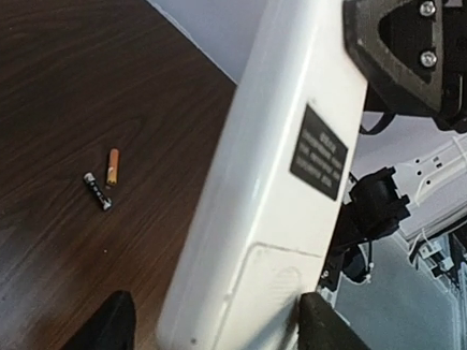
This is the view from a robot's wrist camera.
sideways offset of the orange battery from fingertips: 11 cm left
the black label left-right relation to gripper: Right
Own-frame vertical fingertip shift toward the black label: Up
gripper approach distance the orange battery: 27 cm
